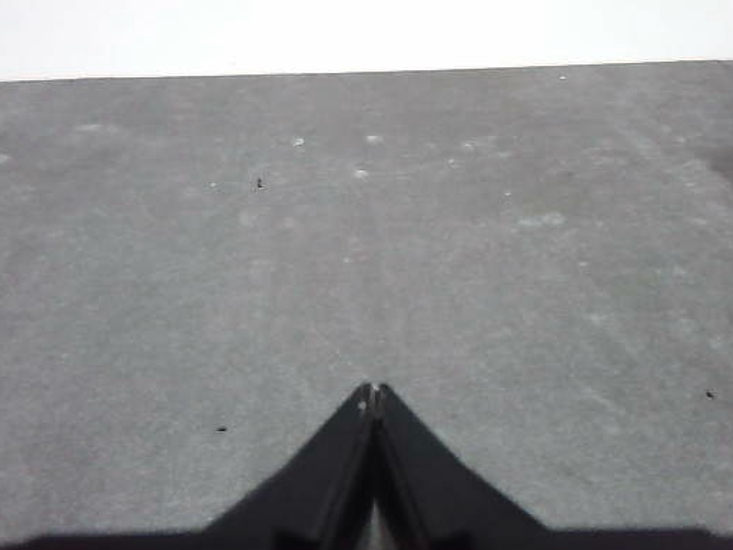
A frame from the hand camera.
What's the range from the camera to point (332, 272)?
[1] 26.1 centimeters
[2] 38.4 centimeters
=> [2]
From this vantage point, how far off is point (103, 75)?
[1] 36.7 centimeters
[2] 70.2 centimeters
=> [2]
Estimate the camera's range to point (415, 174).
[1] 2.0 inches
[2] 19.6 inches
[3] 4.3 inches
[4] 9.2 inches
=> [2]
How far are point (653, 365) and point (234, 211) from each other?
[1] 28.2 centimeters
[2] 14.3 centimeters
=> [1]
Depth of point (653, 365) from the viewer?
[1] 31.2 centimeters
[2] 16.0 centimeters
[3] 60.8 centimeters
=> [1]
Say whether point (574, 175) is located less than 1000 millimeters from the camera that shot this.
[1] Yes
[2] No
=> [1]
